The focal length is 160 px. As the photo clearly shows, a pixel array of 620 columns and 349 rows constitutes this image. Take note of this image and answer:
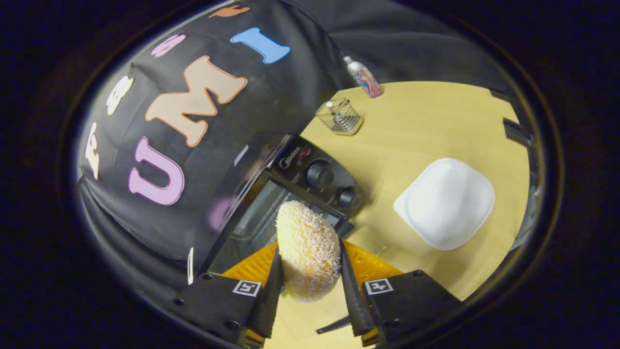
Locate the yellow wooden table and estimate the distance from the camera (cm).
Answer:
(426, 126), 27.3 cm

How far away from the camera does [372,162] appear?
1.074 ft

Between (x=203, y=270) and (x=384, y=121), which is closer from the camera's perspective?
(x=203, y=270)

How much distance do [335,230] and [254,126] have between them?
0.559 m

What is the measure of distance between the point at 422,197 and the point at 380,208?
0.077 metres

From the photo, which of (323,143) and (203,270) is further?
(323,143)

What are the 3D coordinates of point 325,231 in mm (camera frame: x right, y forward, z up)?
(9, 110, -42)

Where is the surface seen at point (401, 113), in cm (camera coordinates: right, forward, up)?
(23.8, 34.6, 21.0)

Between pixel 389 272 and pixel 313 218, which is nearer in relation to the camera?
pixel 389 272

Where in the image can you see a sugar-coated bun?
[308, 246]

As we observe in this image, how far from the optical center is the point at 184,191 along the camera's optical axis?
52.1 centimetres

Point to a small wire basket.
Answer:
[339, 116]

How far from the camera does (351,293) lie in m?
0.062

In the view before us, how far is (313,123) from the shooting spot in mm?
647

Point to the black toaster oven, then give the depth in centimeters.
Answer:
[295, 179], 17.6 centimeters

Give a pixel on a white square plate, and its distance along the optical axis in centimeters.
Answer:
(445,204), 17.8 centimeters

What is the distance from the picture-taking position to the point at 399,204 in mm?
236

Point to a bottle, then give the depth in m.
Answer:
(363, 78), 0.398 m

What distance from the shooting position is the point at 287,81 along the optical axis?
0.566m

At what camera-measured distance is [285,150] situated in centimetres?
15.8

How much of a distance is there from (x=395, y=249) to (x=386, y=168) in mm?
179

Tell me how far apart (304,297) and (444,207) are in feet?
0.759

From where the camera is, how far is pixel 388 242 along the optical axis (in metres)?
0.213
